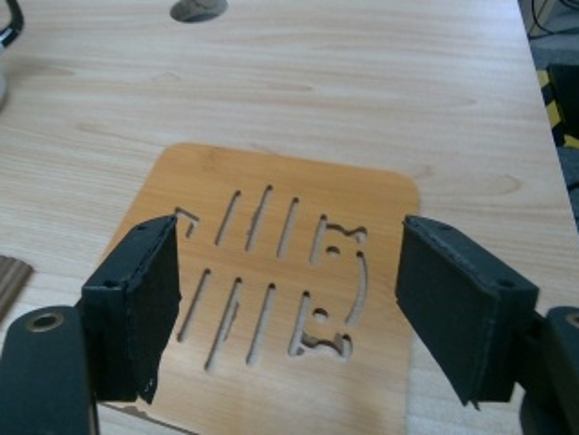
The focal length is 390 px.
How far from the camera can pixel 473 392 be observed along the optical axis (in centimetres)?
7.6

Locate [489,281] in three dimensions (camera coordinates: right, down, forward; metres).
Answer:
(0.035, 0.011, 0.072)

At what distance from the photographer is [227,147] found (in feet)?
0.74

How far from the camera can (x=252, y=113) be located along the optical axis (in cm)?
24.3

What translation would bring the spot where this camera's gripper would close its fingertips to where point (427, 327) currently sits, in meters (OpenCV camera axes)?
(0.032, 0.018, -0.022)

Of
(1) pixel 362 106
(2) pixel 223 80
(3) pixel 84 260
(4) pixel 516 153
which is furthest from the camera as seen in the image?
(2) pixel 223 80

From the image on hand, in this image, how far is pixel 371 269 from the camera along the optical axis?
0.18m

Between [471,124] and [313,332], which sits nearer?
[313,332]

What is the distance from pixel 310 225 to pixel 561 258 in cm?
11.0

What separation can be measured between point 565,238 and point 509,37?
0.17 metres

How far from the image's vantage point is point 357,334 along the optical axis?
0.16 meters

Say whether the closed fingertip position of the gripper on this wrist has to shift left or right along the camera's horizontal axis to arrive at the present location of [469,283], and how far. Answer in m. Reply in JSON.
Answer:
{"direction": "right", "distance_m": 0.034}

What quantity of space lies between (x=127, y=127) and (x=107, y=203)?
0.201ft

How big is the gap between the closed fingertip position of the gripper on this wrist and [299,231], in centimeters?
7.6

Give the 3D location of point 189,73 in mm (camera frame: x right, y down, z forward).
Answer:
(-71, -101, 271)

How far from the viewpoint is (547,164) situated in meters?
0.21

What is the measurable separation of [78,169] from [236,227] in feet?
0.34

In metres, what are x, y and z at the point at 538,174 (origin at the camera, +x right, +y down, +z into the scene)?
(0.126, -0.022, 0.210)

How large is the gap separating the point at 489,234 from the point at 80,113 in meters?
0.25

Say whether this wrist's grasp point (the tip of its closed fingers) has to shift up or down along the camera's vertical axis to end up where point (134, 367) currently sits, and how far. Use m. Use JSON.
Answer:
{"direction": "down", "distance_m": 0.020}

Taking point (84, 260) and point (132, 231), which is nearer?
point (132, 231)

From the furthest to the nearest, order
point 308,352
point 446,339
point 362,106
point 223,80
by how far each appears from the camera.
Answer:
point 223,80
point 362,106
point 308,352
point 446,339

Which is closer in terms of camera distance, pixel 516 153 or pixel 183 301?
pixel 183 301

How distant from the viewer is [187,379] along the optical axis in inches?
5.87

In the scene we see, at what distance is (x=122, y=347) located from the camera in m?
0.07

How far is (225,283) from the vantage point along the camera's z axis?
0.17 metres

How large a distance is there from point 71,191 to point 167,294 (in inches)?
6.19
